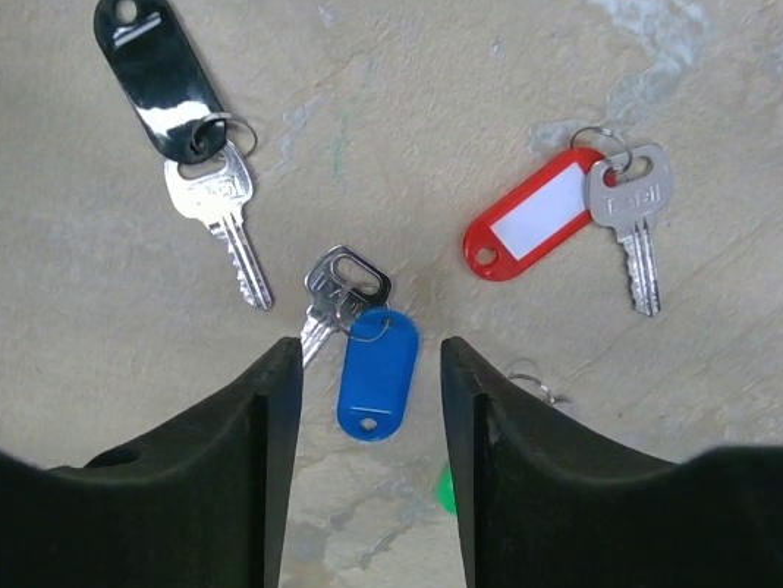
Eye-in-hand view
In the frame, which way do you look from the red-tagged key at pixel x=543, y=213 to find the blue-tagged key at pixel x=383, y=345: down or up?
down
Horizontally in the photo, is the path from the red-tagged key at pixel x=543, y=213 to the blue-tagged key at pixel x=383, y=345 to the right or to the left?
left
Is the width of the blue-tagged key at pixel x=383, y=345 under 1 cm? Return a boolean.
False
